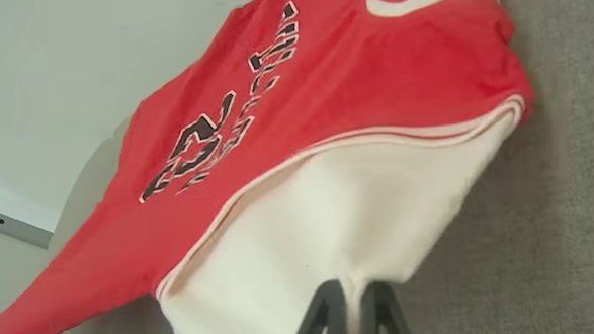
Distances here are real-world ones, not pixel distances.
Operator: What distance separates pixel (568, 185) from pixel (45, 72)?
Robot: 0.910 meters.
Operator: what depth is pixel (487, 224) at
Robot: 0.148 meters.
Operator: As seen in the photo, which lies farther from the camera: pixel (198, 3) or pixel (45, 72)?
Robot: Pixel (45, 72).
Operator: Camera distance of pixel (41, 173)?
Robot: 1.181 meters.
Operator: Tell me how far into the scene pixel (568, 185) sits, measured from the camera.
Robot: 0.134 meters.
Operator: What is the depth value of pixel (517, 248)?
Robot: 0.139 meters.
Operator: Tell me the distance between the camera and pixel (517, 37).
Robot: 0.164 meters.
